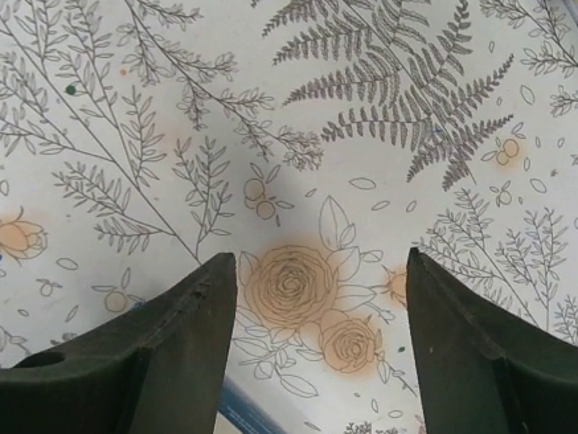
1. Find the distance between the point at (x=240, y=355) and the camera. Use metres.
The camera is 0.243 metres from the point at (x=240, y=355).
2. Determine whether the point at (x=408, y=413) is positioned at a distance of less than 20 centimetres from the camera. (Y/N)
N
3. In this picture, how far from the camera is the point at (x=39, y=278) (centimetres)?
Looks like 22.6 centimetres.
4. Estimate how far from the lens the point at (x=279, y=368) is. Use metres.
The depth is 0.246 metres.
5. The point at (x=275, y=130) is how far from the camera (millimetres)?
Estimated at 229 millimetres.
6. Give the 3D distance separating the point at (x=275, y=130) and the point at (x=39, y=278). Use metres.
Somewhere around 0.118 metres.
